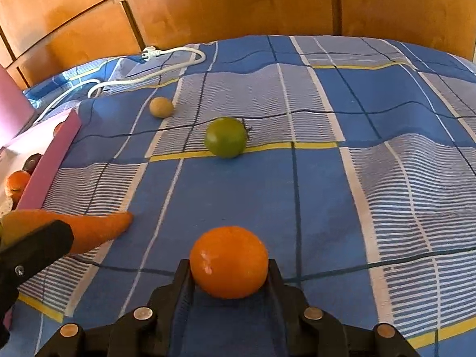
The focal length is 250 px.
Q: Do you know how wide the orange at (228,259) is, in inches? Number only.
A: 1.3
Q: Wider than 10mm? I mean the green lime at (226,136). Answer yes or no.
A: Yes.
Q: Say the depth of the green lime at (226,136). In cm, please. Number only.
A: 18.0
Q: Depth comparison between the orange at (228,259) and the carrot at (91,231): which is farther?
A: carrot
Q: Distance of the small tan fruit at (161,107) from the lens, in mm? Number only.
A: 253
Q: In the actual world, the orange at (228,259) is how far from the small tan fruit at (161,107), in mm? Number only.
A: 208
